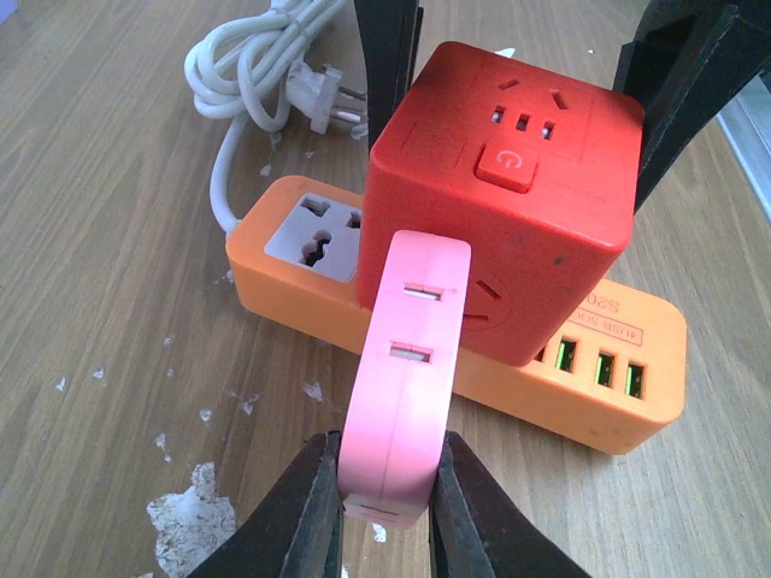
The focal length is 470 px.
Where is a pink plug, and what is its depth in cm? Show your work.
Pixel: (404, 361)
Edge pixels: (376, 522), (433, 236)
Apparent size = sqrt((433 - 376)**2 + (522 - 236)**2) = 292 px
Physical size ~ 6.1 cm
Depth = focal length * physical size / apparent size = 470 * 6.1 / 292 = 9.8 cm
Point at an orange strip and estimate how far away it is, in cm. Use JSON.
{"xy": [602, 397], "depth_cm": 14.3}
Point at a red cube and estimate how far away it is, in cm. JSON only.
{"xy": [506, 169], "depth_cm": 10.1}
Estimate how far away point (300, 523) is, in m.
0.06
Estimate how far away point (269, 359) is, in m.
0.19
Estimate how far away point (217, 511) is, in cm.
16.3
